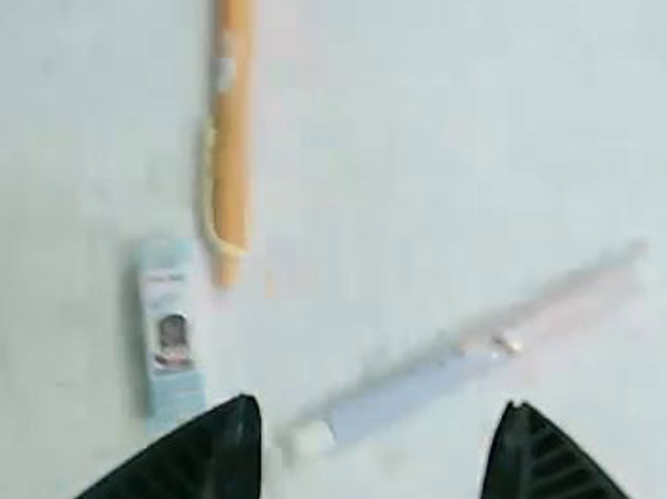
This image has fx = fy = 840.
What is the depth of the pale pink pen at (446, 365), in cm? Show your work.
True size: about 14.4 cm
Edge pixels: (284, 450), (634, 268)
Size in pixels = sqrt((634 - 284)^2 + (450 - 268)^2) = 394 px
Distance = focal length * true size / size in pixels = 840 * 14.4 / 394 = 30.7 cm
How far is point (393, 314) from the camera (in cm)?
30.4
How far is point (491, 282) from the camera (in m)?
0.307
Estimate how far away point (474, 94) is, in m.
0.311
